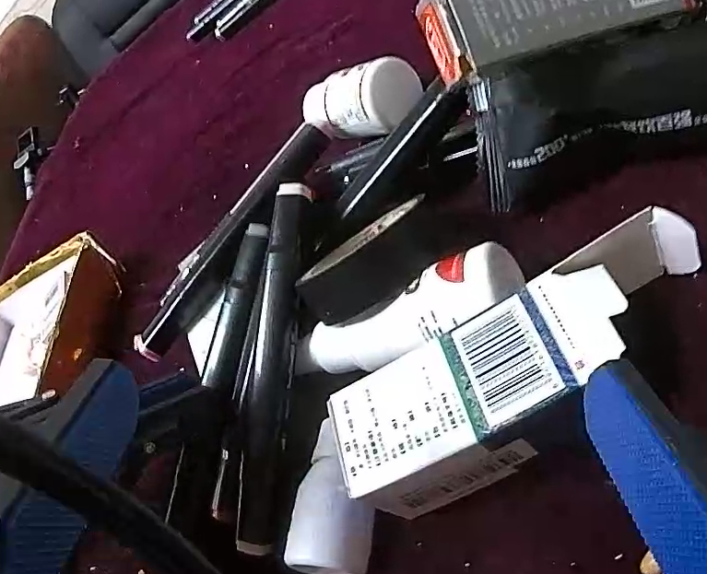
### Between the white medicine box at (477, 385) and the small white dropper bottle at (328, 515), how far is it (cm)? Round it.
About 6cm

### distance from the spot at pixel (106, 147) to the spot at pixel (634, 154) (cm)? Round it.
About 54cm

### Give me the range from the camera to the small white dropper bottle at (328, 515). Use cm. Round it.
About 17cm

### How much greater is the camera distance to the white medicine box at (477, 385) than to the spot at pixel (642, 388) (cm)? Round it.
About 5cm

### Tell me how far into the scene the spot at pixel (394, 194) sits, measured from the camera. Use cm. Round it.
About 22cm

